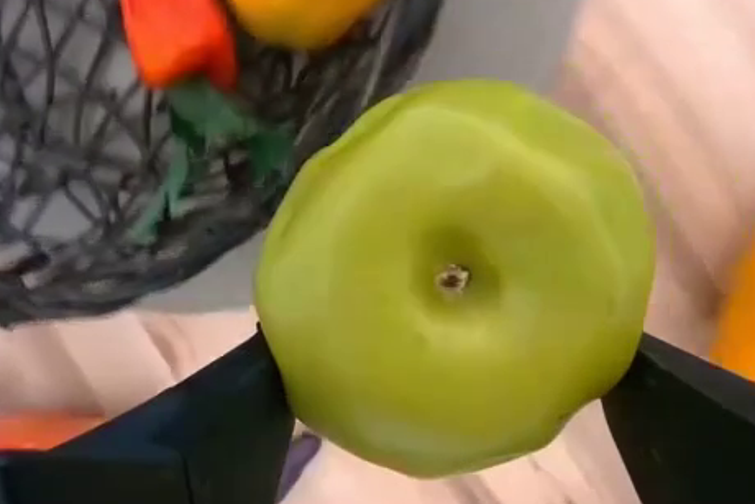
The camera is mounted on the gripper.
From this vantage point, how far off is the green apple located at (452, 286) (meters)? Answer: 0.084 m
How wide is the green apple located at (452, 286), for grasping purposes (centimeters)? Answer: 6.7 cm
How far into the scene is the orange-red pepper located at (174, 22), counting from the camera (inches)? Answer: 7.1 in
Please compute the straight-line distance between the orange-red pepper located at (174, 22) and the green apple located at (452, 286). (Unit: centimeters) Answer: 15.4 cm
